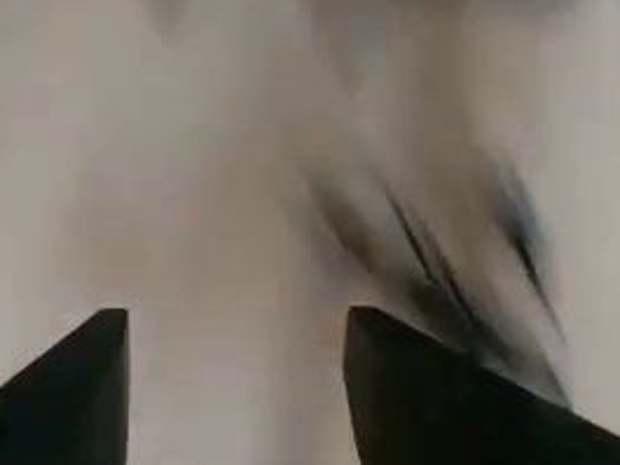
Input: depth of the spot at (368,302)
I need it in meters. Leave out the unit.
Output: 0.340
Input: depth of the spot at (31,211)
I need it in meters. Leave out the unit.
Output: 0.327
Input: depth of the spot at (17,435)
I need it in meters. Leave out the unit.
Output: 0.064
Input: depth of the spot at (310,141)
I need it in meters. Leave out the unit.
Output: 0.375
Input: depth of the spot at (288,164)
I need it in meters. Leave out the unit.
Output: 0.366
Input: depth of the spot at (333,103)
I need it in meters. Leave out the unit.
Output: 0.388
